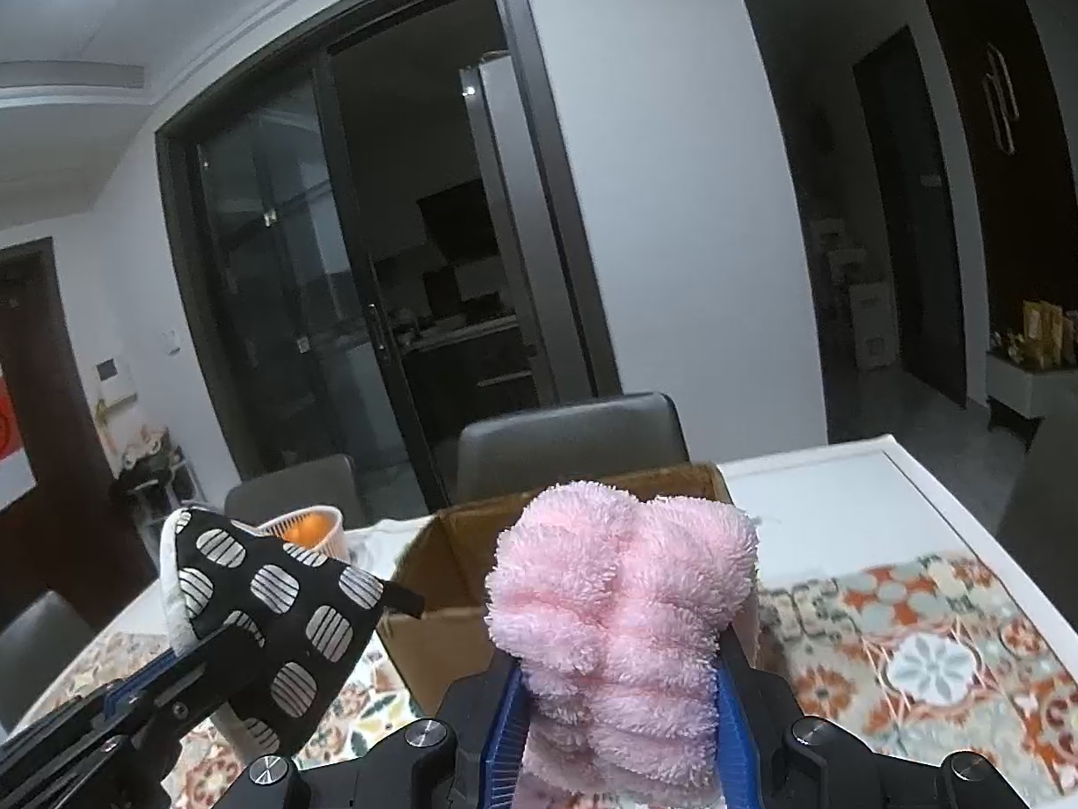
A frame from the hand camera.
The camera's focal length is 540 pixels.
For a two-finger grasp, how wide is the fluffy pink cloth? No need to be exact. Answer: Close to 0.05 meters.
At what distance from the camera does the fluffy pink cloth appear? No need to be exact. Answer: Estimated at 0.10 meters.
